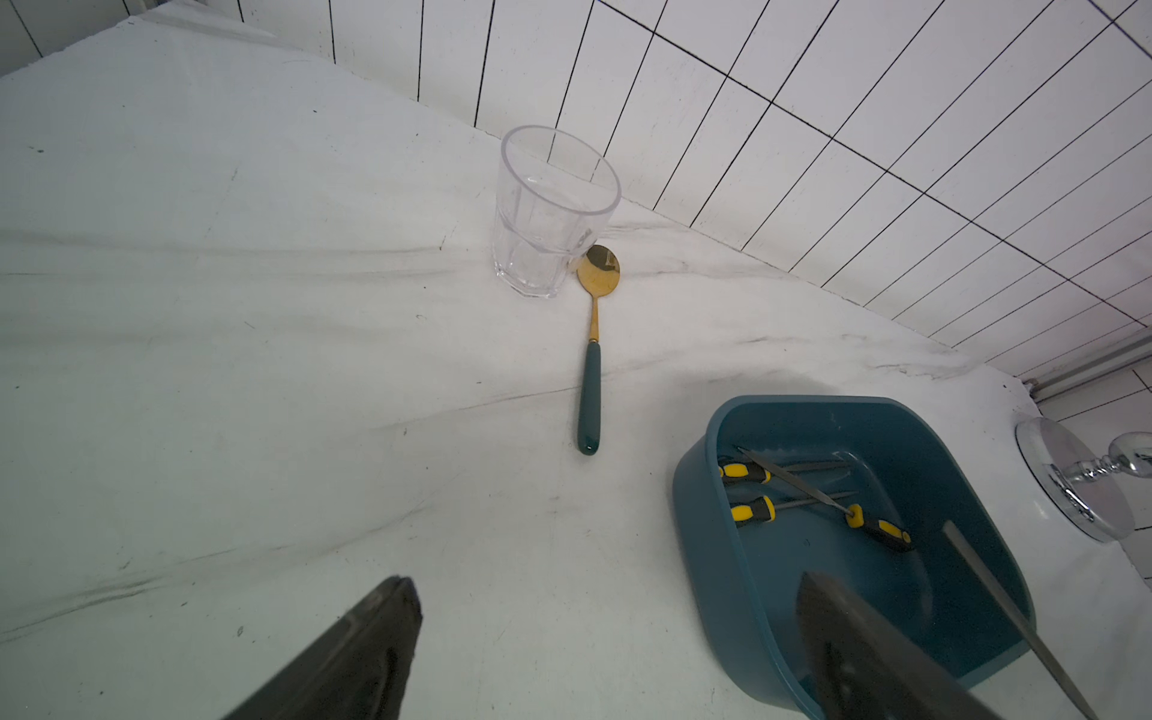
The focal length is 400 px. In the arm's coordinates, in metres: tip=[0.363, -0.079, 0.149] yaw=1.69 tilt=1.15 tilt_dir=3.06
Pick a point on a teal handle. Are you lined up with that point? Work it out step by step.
Teal handle: at (590, 393)
Spot straight below the gripper: (479, 637)
Gap right in the picture ≈ 0.051 m
Gap up in the picture ≈ 0.136 m
Picture right, in the arm's axes = (cos(yaw), sin(yaw)) = (cos(1.69), sin(1.69)) = (-0.119, 0.993)
Picture up, in the arm's axes = (-sin(yaw), cos(yaw)) = (-0.993, -0.119)
Move = gap right * picture right + gap up * picture up = 0.051 * (-0.119, 0.993) + 0.136 * (-0.993, -0.119) = (-0.141, 0.034) m
Target = tip + move = (0.363, -0.079) + (-0.141, 0.034) = (0.222, -0.045) m
Distance to move = sqrt((-0.141)^2 + 0.034^2) = 0.145 m
Lined up (within 0.02 m)? 0.145 >= 0.02, so no
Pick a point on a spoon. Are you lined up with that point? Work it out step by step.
Spoon: at (597, 271)
Spot straight below the gripper: (479, 637)
Gap right in the picture ≈ 0.054 m
Gap up in the picture ≈ 0.246 m
Picture right, in the arm's axes = (cos(yaw), sin(yaw)) = (cos(1.69), sin(1.69)) = (-0.119, 0.993)
Picture up, in the arm's axes = (-sin(yaw), cos(yaw)) = (-0.993, -0.119)
Move = gap right * picture right + gap up * picture up = 0.054 * (-0.119, 0.993) + 0.246 * (-0.993, -0.119) = (-0.251, 0.024) m
Target = tip + move = (0.363, -0.079) + (-0.251, 0.024) = (0.112, -0.055) m
Distance to move = sqrt((-0.251)^2 + 0.024^2) = 0.252 m
Lined up (within 0.02 m)? 0.252 >= 0.02, so no
